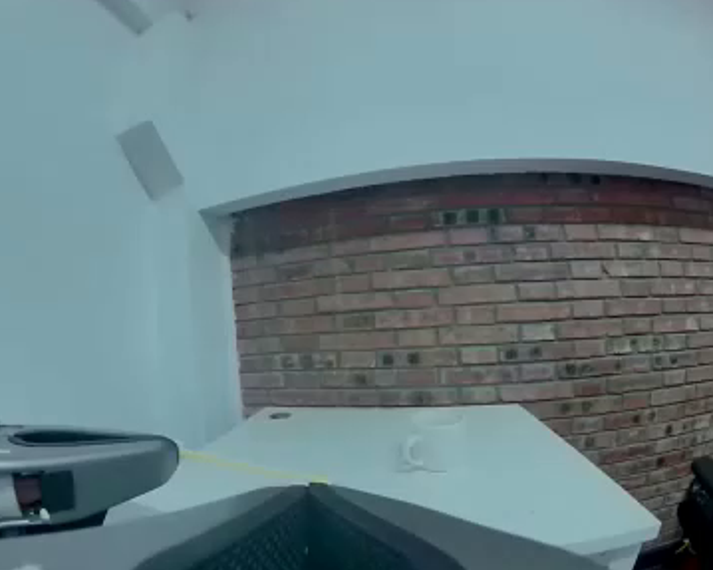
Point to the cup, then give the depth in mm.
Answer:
(426, 447), 466 mm

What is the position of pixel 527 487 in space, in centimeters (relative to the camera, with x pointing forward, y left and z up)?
(37.5, -27.9, -29.8)

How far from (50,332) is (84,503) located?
701 mm

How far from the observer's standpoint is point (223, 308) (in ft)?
3.061

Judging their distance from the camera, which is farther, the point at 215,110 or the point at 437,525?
the point at 215,110

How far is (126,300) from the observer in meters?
0.702

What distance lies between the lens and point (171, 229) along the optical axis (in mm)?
832

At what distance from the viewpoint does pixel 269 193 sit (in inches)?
34.34

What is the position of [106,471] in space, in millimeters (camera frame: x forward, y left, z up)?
(91, 115, -82)

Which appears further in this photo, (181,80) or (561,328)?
(181,80)

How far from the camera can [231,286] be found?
995 mm

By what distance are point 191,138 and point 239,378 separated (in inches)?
33.00

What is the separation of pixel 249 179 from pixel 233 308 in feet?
1.417

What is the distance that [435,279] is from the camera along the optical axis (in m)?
0.904

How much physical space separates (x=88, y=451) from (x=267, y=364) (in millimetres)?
893

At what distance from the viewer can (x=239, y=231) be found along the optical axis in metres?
1.017

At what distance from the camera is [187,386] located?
74.3cm

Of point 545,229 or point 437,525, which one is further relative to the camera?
point 545,229
